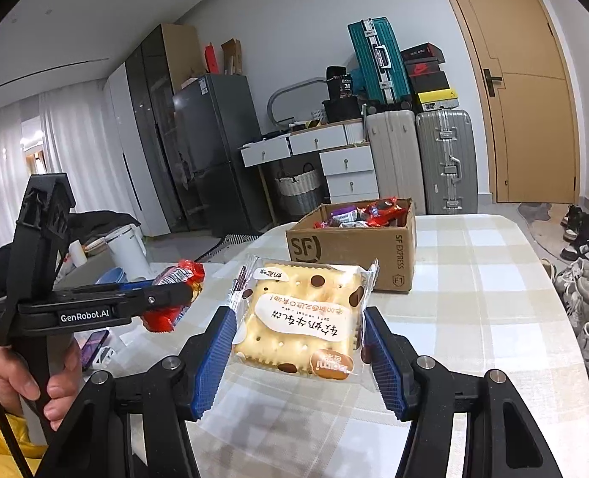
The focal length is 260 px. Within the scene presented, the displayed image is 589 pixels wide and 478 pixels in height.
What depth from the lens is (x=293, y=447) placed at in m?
0.184

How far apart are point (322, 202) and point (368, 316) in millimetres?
1878

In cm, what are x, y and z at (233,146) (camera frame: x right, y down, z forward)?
(-48.9, -73.8, 195.0)

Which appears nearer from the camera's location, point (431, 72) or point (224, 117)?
point (431, 72)

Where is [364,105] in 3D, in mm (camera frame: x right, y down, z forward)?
(441, -852, 1455)

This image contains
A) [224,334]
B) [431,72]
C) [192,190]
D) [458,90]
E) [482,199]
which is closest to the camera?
[224,334]

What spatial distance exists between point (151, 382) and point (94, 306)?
0.101 m

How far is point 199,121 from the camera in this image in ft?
6.319

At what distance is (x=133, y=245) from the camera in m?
0.930

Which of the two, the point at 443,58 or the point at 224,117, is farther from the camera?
the point at 224,117

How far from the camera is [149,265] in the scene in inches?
40.07

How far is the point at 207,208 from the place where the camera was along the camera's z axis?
7.617 feet

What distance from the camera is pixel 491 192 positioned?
1614 millimetres

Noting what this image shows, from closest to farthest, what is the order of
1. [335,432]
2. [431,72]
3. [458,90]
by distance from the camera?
[335,432] → [431,72] → [458,90]

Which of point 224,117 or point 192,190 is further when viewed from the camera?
point 192,190

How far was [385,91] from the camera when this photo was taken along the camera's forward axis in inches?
52.15

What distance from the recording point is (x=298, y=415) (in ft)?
0.721

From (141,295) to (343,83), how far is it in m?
1.693

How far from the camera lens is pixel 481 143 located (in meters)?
1.505

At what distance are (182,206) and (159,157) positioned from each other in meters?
0.607

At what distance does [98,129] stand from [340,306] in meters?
3.782

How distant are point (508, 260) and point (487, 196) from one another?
1.781 meters

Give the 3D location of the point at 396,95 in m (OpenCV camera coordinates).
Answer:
(0.615, -0.876, 1.318)
